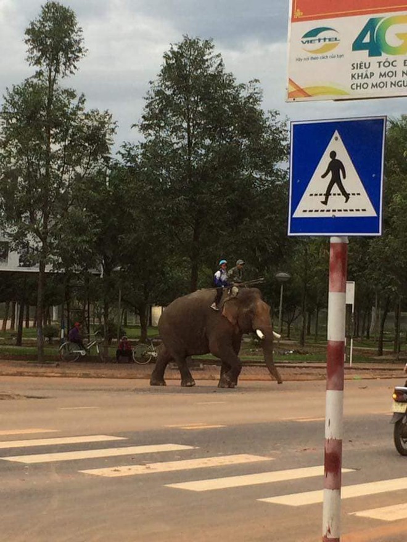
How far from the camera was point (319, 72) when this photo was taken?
579cm

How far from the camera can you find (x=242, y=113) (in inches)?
1316

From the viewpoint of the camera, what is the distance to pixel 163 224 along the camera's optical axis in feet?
109

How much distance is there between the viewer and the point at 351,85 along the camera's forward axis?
18.8ft

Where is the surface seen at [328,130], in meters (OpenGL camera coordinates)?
(0.76, 0.85, -5.84)

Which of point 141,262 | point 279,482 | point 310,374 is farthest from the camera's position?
point 141,262

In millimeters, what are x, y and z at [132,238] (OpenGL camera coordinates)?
(-2487, 1140, -34125)

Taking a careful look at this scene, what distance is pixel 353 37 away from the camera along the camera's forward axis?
226 inches

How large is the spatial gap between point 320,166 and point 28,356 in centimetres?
3143

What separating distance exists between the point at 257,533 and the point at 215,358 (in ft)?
110

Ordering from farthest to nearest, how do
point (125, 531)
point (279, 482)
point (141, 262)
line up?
1. point (141, 262)
2. point (279, 482)
3. point (125, 531)

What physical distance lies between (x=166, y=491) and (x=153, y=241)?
82.2ft

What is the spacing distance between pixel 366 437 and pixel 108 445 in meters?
4.25

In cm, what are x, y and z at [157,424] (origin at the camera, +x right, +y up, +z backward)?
(-70, -235, -1484)

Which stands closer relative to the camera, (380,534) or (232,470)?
(380,534)

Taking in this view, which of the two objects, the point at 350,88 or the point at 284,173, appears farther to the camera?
the point at 284,173

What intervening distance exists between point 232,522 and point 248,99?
27.0 m

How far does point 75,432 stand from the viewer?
13367 millimetres

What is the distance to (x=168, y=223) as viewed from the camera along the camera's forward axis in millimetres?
33375

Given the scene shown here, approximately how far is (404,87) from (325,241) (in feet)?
163

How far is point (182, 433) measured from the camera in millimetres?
13672

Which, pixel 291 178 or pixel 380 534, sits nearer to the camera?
pixel 291 178

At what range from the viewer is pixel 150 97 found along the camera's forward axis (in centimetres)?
3378
